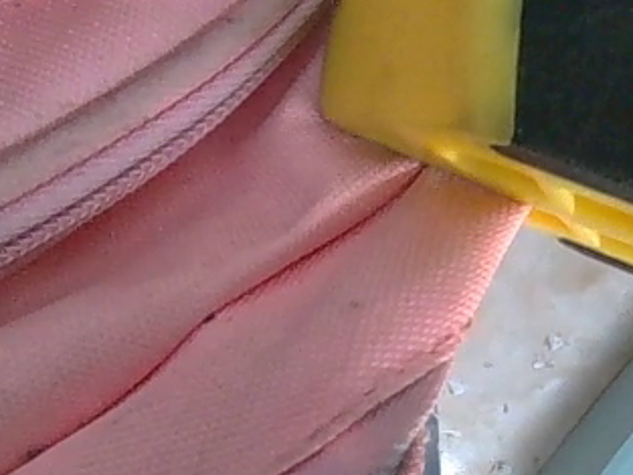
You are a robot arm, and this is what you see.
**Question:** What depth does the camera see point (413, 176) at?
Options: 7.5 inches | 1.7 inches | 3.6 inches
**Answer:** 3.6 inches

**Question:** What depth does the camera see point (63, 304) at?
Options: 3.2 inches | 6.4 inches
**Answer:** 3.2 inches

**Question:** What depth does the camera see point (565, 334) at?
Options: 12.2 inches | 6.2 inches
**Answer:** 12.2 inches

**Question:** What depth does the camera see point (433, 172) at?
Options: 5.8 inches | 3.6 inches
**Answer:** 3.6 inches

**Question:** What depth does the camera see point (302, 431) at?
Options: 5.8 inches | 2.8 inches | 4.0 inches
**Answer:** 2.8 inches

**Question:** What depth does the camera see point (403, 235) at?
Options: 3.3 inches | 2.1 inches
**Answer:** 3.3 inches

